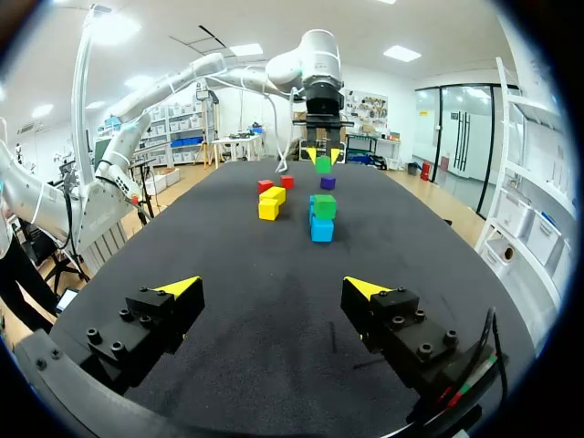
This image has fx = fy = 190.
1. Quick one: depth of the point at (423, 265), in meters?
The camera is 0.223 m from the point at (423, 265).
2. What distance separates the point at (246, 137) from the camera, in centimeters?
Roughly 249.0 cm.
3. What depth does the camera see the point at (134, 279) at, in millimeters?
199 mm, roughly.
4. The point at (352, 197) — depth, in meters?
Estimated at 0.462 m.
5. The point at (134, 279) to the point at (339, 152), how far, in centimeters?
Close to 43.5 cm.
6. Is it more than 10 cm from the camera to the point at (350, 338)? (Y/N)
Y
